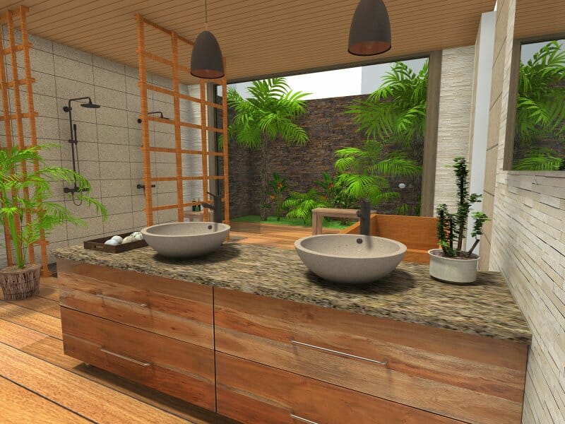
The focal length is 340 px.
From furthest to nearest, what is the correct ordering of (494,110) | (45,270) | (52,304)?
(45,270) > (52,304) > (494,110)

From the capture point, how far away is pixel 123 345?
5.35 feet

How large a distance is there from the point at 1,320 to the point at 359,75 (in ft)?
19.8

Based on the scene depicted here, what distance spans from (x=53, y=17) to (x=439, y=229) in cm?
388

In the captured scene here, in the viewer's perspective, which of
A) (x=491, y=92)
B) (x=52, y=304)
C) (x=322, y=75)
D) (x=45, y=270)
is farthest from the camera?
(x=322, y=75)

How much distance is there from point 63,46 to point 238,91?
346 cm

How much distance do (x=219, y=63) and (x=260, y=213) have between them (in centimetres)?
610

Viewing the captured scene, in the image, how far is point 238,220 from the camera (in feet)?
23.8

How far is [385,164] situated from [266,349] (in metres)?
5.22

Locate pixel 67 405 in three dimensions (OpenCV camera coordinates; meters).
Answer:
(-1.05, 0.94, 1.66)

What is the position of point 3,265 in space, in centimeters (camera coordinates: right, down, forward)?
(-284, 54, 346)

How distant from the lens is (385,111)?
5996 millimetres

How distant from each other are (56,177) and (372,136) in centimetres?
530

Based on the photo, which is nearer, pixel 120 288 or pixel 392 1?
pixel 120 288

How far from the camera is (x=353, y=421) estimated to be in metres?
1.12

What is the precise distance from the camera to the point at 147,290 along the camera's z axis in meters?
1.50

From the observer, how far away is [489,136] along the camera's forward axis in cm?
228

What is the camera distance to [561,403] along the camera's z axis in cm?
66

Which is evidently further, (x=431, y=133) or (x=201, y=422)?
(x=431, y=133)

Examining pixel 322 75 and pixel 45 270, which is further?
pixel 322 75

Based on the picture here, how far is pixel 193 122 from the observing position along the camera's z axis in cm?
569

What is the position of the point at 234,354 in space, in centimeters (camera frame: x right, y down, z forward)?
(-19, 55, 132)

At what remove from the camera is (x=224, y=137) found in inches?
174
